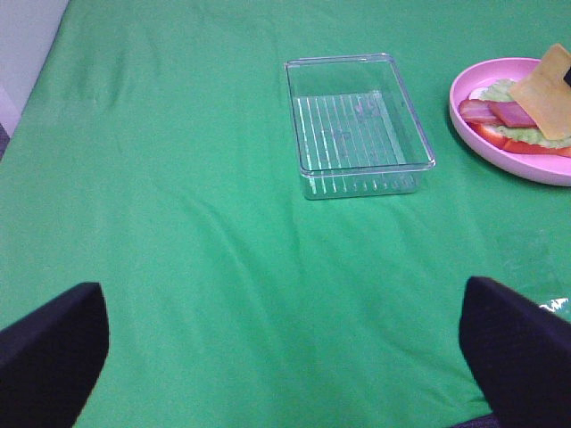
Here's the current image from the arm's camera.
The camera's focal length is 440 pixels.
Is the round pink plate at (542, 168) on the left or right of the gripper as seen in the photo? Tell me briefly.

I'm going with right.

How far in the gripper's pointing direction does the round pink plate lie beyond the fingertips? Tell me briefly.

Looks like 323 mm.

